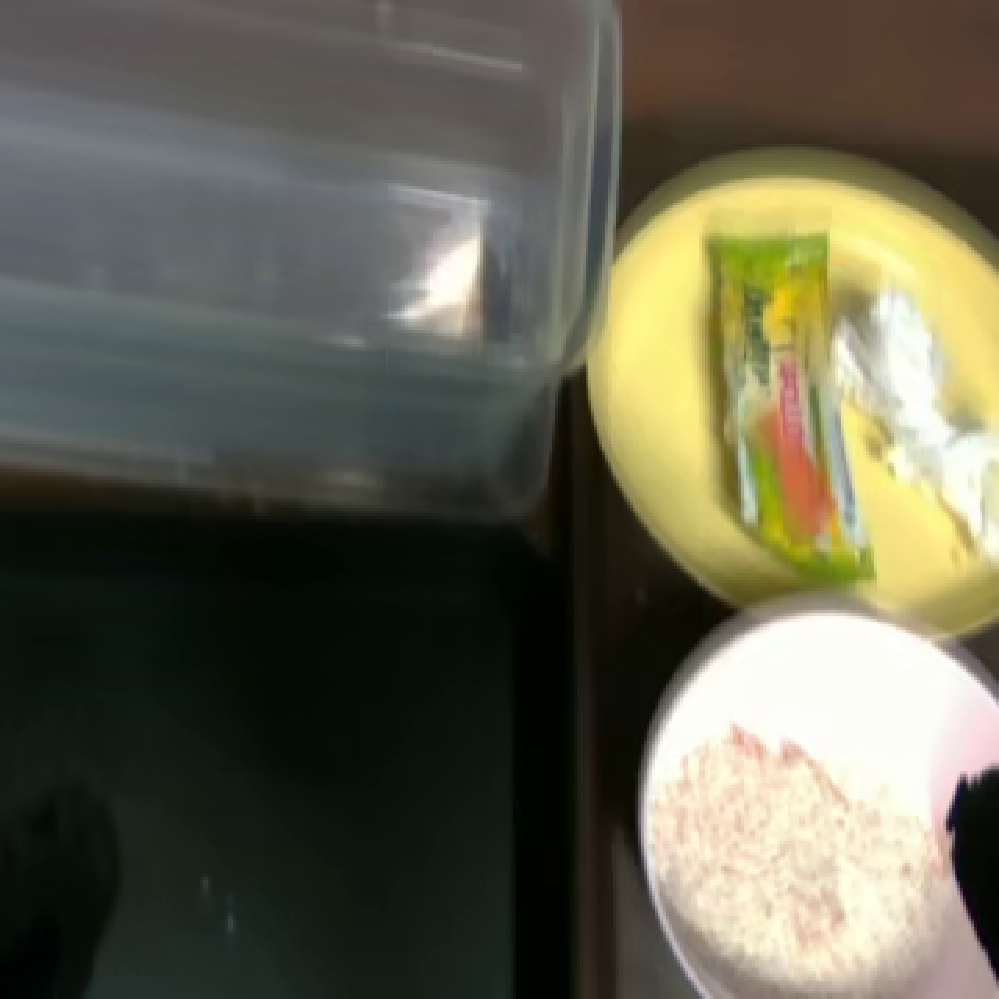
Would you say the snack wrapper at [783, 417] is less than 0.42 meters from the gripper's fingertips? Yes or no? yes
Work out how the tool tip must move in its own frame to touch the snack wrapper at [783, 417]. right 0.090 meters, down 0.042 meters, forward 0.229 meters
